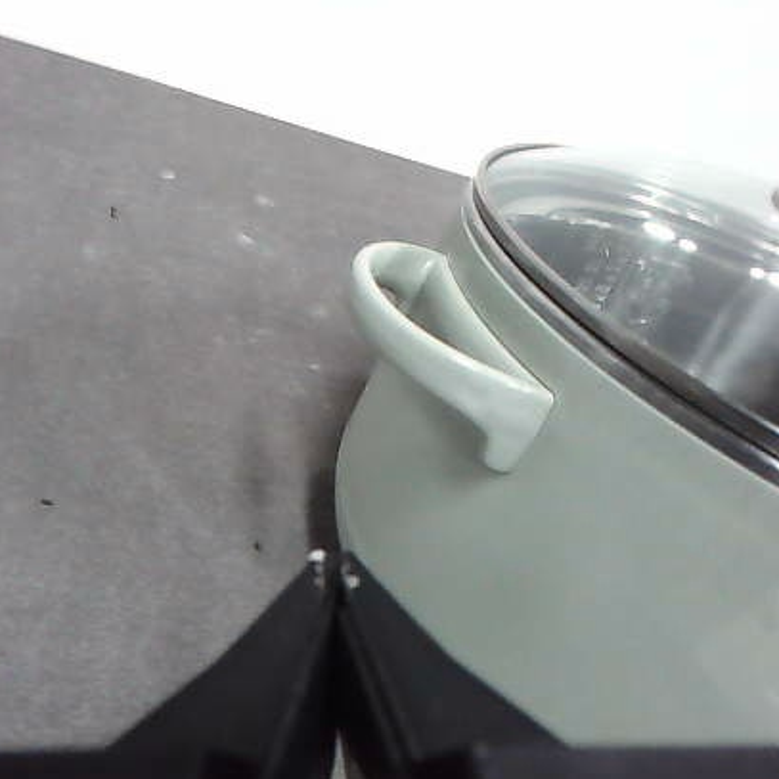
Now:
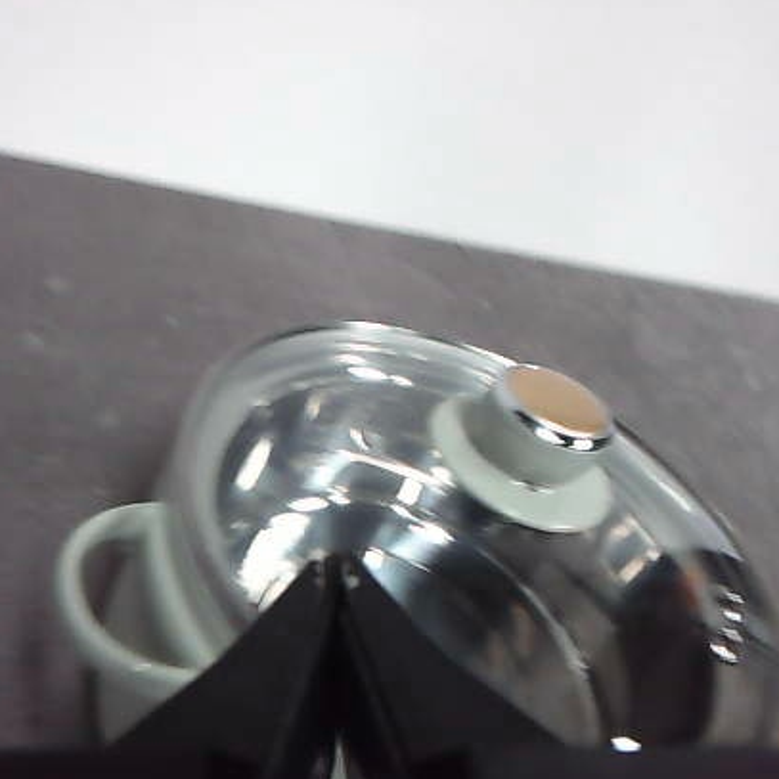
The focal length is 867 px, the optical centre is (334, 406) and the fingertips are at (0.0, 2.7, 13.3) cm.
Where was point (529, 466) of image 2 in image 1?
out of view
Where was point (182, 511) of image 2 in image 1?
[484, 256]
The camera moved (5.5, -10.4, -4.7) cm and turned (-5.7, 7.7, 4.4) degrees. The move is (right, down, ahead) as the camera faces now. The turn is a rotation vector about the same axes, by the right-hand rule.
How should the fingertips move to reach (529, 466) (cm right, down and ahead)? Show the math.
Match in image 1: out of view, so can't triangulate
Depth ≈ 29.1 cm
Right of the camera = (x − centre x) × depth / focal length = (529 − 334) × 29.1 / 867 = 6.5 cm
Down from the camera = (y − centre y) × depth / focal length = (466 − 406) × 29.1 / 867 = 2.0 cm
Offset = (right, down, depth) − fingertips = (6.5, 2.0, 29.1) − (0.0, 2.7, 13.3) = (6.5, -0.7, 15.8) cm
Between the fingers? no
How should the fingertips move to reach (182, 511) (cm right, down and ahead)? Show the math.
Match in image 1: (484, 256)
Lens distortion: small
With the camera's turn undone = (484, 256) rotated by (5.7, -7.7, -4.4) degrees = (353, 161)
Shift in y = 161 − 511 = -350 px
Pixels from centre = 161 − 406 = -245 px
Depth = (focal length × move down − pixels from centre × move ahead) / shift = (867 × (-10.4) − (-245) × (-4.7)) / (-350) = (-9016.8 − 1151.5) / (-350) = -10168.3 / (-350) = 29.1 cm
Right of the camera = (x − centre x) × depth / focal length = (182 − 334) × 29.1 / 867 = -5.1 cm
Down from the camera = (y − centre y) × depth / focal length = (511 − 406) × 29.1 / 867 = 3.5 cm
Offset = (right, down, depth) − fingertips = (-5.1, 3.5, 29.1) − (0.0, 2.7, 13.3) = (-5.1, 0.8, 15.8) cm
Between the fingers? no
